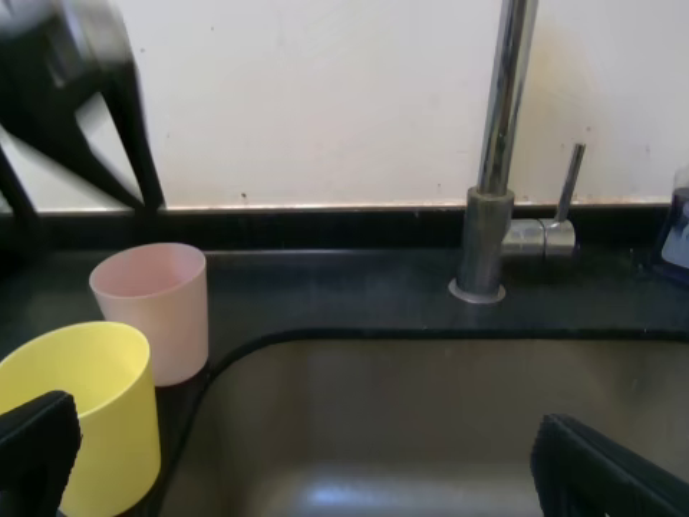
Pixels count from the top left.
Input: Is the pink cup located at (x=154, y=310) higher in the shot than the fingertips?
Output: Yes.
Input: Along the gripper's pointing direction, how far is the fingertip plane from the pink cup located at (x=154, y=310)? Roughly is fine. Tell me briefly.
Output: Approximately 176 mm.
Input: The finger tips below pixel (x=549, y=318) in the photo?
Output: Yes.
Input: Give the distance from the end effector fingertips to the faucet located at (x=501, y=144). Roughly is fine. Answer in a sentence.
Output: That's about 321 mm.
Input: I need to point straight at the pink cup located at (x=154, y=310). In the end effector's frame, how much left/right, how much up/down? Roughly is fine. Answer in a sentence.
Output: It's 99 mm left and 91 mm down.
